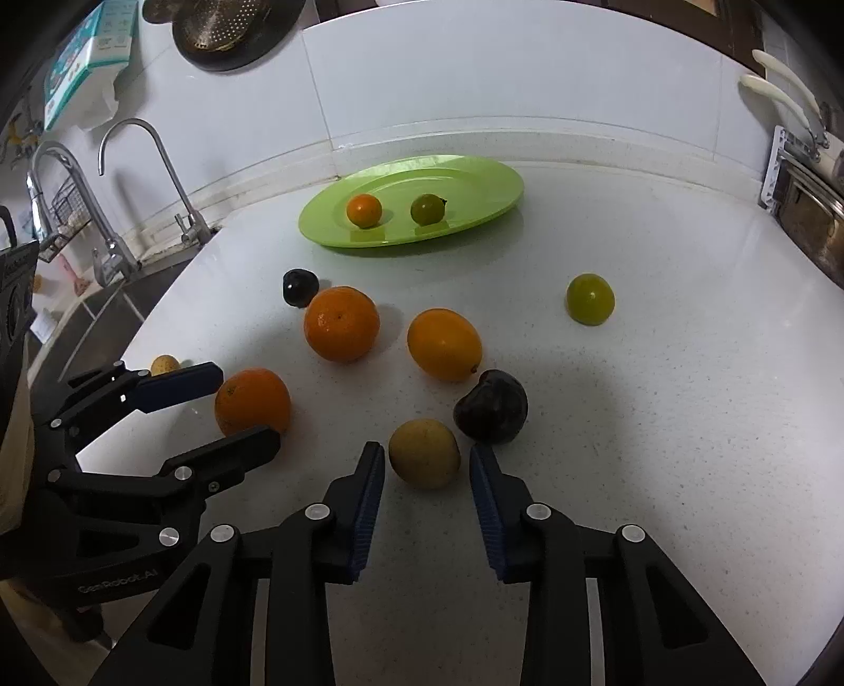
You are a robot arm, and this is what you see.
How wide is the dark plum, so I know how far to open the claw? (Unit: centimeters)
Around 3.0 cm.
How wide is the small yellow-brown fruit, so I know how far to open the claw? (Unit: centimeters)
Around 2.6 cm.
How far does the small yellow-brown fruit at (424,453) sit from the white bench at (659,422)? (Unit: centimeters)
Around 11.3 cm.
